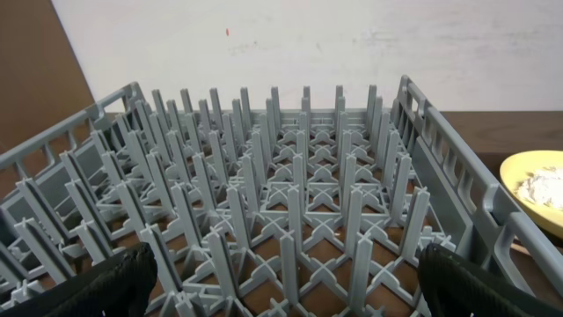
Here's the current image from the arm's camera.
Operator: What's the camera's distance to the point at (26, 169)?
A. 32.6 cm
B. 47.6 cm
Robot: A. 32.6 cm
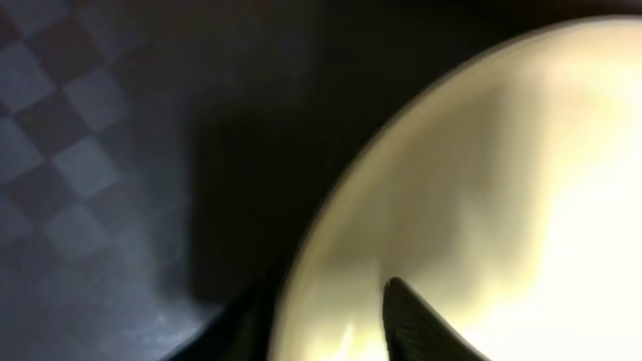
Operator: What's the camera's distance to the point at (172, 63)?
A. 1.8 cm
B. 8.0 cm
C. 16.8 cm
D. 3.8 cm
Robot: B. 8.0 cm
